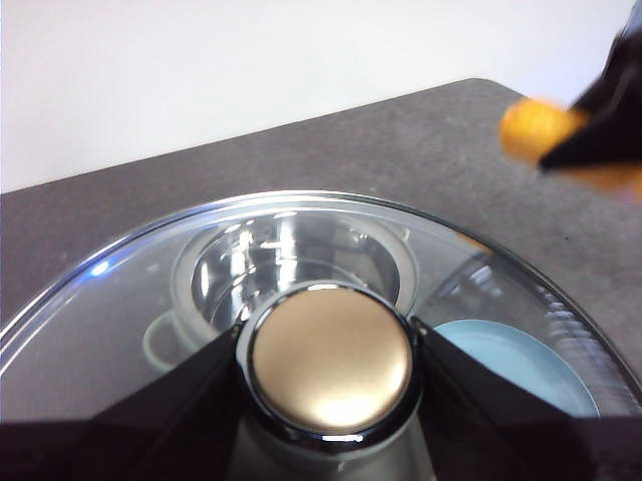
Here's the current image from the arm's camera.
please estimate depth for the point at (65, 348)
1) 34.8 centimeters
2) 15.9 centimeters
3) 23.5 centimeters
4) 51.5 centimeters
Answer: 2) 15.9 centimeters
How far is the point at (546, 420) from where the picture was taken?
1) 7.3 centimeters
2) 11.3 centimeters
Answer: 1) 7.3 centimeters
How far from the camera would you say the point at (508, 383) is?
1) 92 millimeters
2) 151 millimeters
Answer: 1) 92 millimeters
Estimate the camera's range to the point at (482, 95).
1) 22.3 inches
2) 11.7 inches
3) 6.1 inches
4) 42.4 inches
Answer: 4) 42.4 inches
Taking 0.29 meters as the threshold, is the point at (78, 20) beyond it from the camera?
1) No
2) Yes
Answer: 2) Yes
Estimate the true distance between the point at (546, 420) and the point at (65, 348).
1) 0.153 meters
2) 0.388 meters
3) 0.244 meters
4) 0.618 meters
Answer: 1) 0.153 meters
